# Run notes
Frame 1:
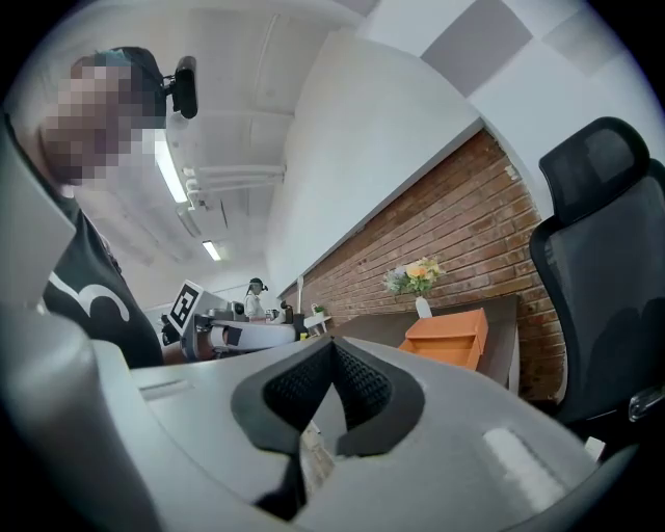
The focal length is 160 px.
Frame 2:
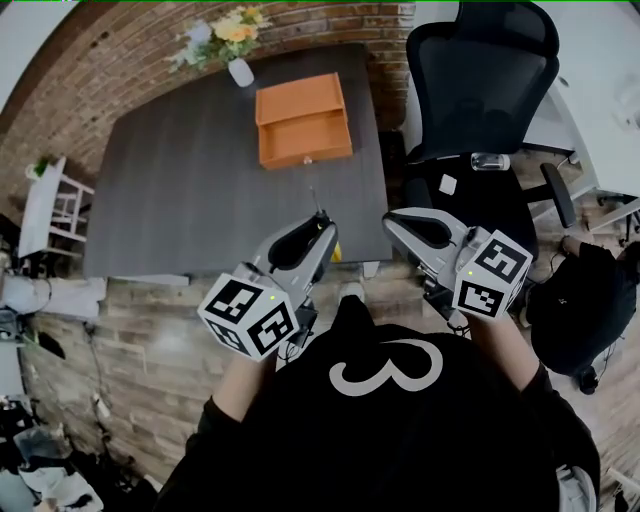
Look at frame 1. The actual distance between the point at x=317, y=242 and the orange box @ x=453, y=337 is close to one hundred thirty-five centimetres.
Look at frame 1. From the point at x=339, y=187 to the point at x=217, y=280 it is four hundred sixty-two centimetres.
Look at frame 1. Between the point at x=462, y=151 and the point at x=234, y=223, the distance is three hundred eighty-four centimetres.
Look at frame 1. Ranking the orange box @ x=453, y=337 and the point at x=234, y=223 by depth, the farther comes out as the point at x=234, y=223.
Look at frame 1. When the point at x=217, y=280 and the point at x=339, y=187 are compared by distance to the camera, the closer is the point at x=339, y=187.
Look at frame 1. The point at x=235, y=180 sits one hundred sixty-nine centimetres from the camera.
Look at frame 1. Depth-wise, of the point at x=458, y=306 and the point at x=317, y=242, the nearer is the point at x=458, y=306.
